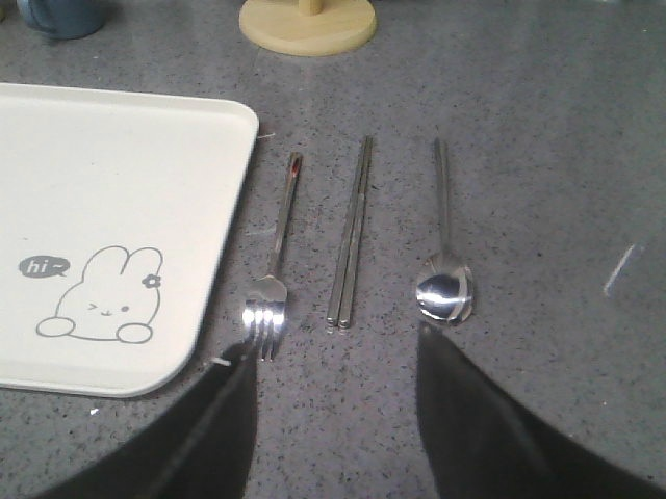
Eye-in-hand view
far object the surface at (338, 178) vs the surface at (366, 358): surface at (338, 178)
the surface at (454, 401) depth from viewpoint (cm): 9
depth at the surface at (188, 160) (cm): 40
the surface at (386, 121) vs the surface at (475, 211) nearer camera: surface at (475, 211)
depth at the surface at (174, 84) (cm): 48
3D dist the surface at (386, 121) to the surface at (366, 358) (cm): 23
